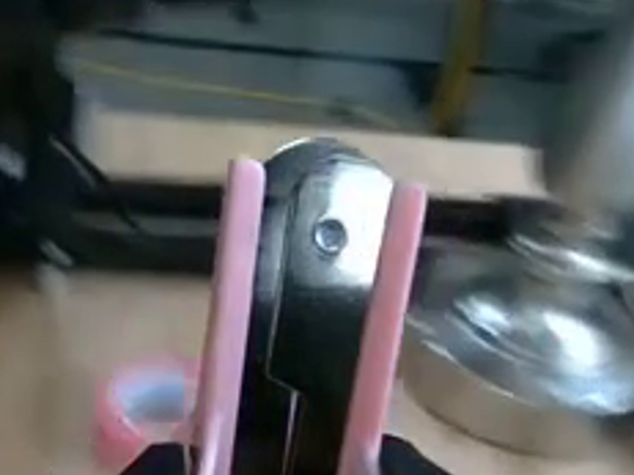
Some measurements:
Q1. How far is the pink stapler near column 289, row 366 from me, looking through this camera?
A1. 10.4 cm.

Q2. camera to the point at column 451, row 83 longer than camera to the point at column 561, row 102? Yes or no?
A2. Yes.

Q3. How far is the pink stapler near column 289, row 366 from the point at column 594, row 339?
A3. 39.1 cm.

